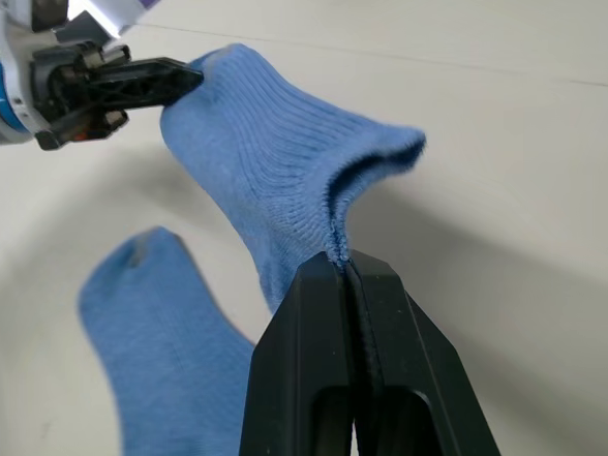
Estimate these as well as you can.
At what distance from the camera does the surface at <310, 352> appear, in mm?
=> Depth: 62 mm.
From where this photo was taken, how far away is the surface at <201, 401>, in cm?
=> Depth: 19.5 cm.
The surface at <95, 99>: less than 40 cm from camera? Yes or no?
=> yes
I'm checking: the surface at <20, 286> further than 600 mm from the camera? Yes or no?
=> no
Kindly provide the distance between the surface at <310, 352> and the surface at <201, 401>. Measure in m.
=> Looks like 0.157 m.
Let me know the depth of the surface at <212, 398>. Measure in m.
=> 0.193 m.
